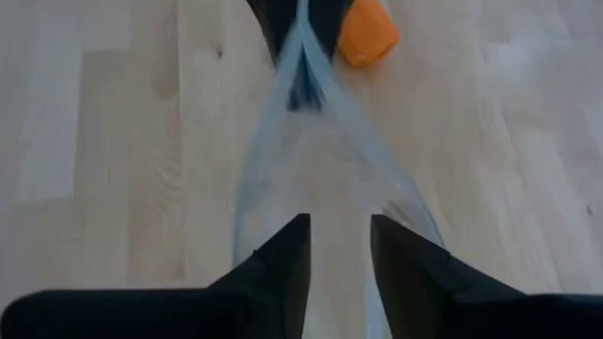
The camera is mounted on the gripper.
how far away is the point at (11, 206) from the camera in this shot 25.0cm
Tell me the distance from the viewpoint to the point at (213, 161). 26.9cm
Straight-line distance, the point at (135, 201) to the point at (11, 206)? 9.3cm
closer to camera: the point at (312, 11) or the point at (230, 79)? the point at (312, 11)
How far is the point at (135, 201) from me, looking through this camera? 25.6cm
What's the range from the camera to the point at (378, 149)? 28.1cm
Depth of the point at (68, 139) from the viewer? 26.7cm
